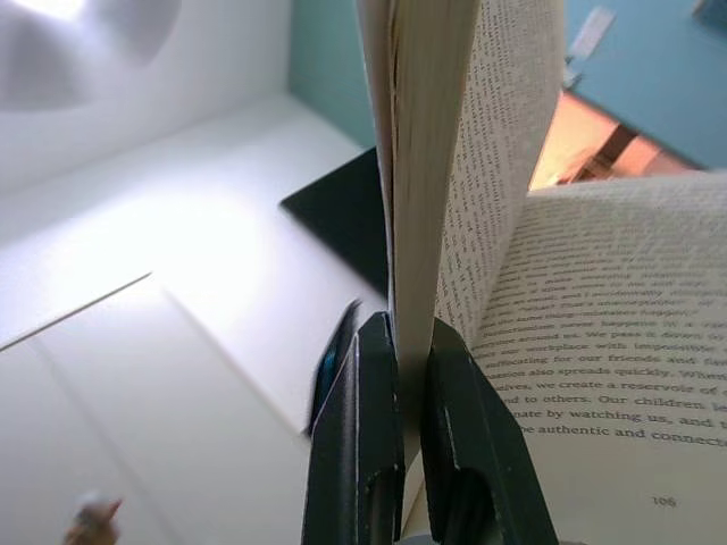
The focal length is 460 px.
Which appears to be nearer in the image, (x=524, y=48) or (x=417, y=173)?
(x=417, y=173)

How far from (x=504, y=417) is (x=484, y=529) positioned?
1.6cm

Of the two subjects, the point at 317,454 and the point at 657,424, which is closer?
the point at 317,454

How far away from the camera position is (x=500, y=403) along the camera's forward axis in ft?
0.241

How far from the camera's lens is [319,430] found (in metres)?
0.071

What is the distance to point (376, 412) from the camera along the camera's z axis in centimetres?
6.9

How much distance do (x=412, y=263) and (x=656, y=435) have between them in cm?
10.4

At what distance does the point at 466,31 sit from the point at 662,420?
0.411ft

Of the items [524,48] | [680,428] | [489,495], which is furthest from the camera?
[524,48]

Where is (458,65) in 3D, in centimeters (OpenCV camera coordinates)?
(1.3, -2.7, 6.3)

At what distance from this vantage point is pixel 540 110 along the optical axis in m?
0.191

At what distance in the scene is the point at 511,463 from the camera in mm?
65

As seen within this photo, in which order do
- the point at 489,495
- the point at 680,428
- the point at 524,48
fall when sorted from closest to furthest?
the point at 489,495, the point at 680,428, the point at 524,48

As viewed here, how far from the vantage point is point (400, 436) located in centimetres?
6.7

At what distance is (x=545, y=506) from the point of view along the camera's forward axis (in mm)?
61

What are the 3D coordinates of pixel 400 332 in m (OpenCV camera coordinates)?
(0.006, 0.011, 0.078)

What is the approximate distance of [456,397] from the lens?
0.237 feet

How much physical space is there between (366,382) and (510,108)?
132mm

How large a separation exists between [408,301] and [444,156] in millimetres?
25

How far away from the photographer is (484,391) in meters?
0.075

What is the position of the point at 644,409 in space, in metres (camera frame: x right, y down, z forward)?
(0.083, 0.042, 0.134)

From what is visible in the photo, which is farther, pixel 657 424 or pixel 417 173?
pixel 657 424

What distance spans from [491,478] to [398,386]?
1.9 centimetres
